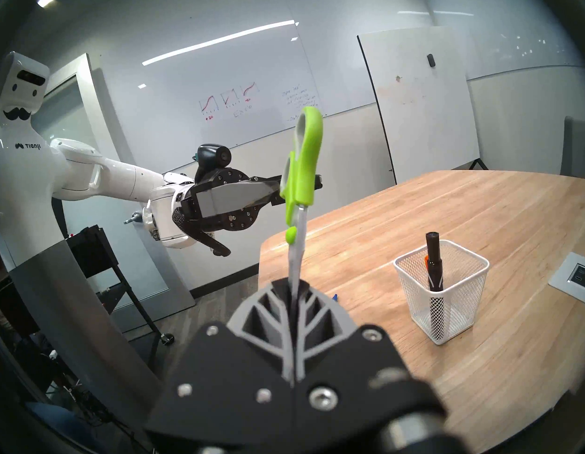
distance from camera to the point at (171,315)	201.3 cm.
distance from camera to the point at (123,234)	180.9 cm.
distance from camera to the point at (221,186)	20.2 cm.
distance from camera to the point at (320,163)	215.4 cm.
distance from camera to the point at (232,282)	225.6 cm.
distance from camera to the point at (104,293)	131.7 cm.
